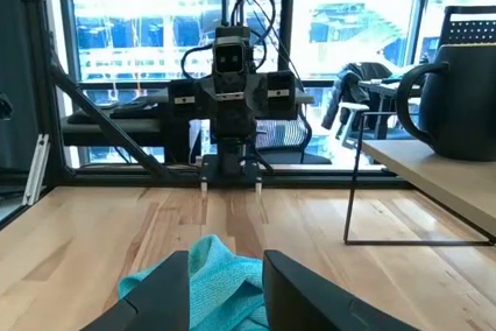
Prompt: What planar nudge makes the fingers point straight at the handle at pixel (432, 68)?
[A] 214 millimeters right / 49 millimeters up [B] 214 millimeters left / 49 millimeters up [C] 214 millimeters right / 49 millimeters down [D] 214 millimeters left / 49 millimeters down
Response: A

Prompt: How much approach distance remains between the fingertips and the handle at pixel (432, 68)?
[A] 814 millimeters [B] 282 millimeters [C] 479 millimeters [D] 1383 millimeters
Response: B

